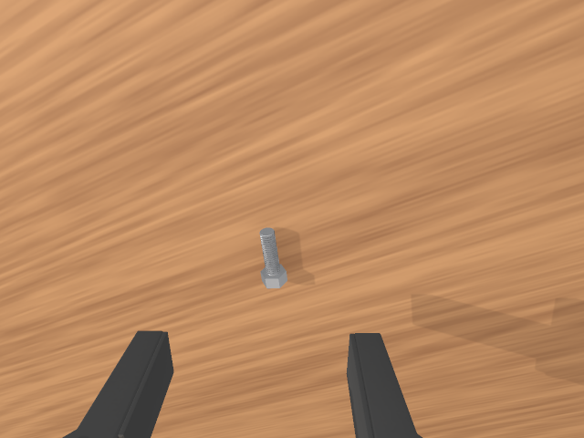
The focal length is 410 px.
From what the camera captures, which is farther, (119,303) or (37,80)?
(119,303)

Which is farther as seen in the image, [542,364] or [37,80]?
[542,364]

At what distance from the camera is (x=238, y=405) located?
0.227m

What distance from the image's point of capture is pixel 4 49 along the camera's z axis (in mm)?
132

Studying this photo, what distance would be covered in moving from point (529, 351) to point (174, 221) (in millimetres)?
168

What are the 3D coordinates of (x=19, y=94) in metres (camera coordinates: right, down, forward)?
(-0.094, -0.043, 0.140)

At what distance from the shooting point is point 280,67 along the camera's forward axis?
127 mm

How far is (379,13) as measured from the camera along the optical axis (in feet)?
0.383

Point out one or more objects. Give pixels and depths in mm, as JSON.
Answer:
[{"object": "bolt", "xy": [272, 261], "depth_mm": 160}]

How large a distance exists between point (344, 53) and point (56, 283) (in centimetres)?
16.2

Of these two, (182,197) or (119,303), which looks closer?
(182,197)

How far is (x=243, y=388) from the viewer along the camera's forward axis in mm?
218

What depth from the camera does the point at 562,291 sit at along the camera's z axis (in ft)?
0.540

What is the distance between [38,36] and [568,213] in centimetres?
18.9

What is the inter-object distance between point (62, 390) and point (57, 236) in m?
0.115

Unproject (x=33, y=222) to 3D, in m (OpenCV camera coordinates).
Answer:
(-0.108, 0.001, 0.170)

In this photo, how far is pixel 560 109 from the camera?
0.127m

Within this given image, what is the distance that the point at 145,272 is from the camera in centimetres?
17.9
